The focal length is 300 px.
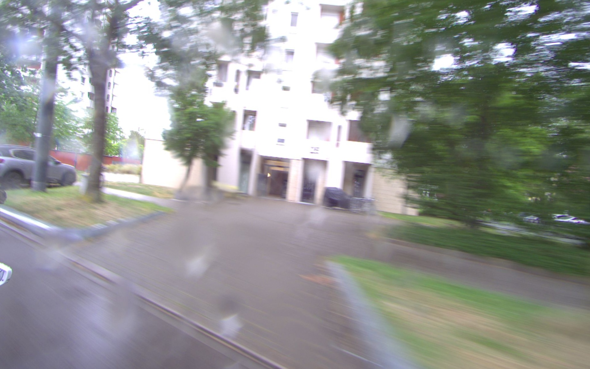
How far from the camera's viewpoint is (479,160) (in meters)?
7.88

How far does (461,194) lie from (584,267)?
10.6 feet

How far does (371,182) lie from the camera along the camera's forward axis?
20192 mm

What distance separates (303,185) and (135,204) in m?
14.0

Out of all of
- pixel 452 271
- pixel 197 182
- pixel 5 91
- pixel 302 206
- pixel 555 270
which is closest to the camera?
pixel 452 271

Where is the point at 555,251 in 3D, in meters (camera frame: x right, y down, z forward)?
(5.94, 1.30, 6.96)

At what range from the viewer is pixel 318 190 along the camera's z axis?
2220cm

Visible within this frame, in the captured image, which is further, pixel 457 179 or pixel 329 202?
pixel 329 202

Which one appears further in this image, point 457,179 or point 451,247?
point 457,179

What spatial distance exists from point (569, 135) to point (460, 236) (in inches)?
124

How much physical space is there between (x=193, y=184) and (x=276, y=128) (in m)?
7.12

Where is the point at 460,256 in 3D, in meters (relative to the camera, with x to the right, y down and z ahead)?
(4.19, 1.57, 7.76)

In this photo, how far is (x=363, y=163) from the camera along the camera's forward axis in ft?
67.4

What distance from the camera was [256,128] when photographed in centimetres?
2125

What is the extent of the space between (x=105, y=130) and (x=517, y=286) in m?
10.1

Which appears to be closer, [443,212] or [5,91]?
[443,212]

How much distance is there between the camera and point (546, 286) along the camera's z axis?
602 cm

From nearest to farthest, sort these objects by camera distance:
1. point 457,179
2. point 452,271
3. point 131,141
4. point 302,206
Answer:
point 452,271 < point 457,179 < point 302,206 < point 131,141

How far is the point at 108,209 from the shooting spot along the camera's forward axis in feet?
25.8

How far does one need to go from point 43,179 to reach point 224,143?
7886 millimetres

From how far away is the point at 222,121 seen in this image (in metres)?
16.2

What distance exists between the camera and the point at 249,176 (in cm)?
2155

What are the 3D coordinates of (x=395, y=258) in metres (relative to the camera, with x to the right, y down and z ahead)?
(2.27, 1.44, 6.96)
